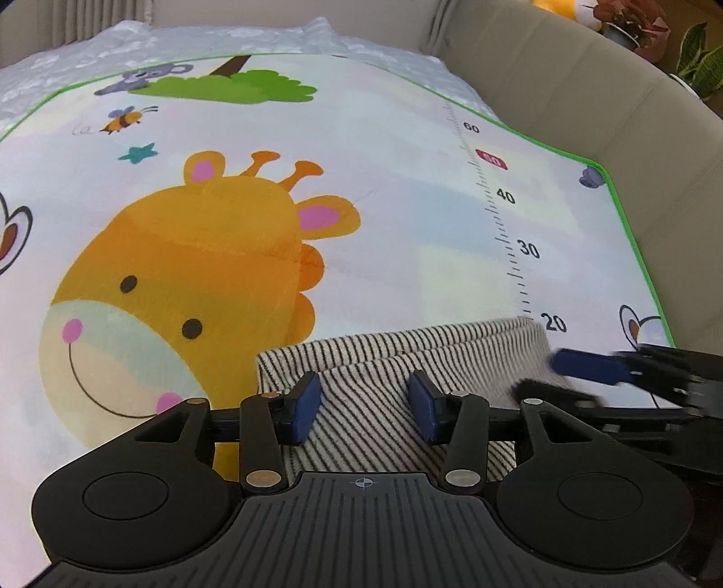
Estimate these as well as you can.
From the surface at (x=214, y=188), how far is the surface at (x=349, y=88), in cm? Format: JSON
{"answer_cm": 33.3}
Where in the image can you see the play mat? Format: JSON
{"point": [407, 204]}
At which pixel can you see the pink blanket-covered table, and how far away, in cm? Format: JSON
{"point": null, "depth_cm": null}
What is the distance between the camera and the surface at (x=410, y=450), in cm? Format: JSON
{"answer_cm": 13.4}
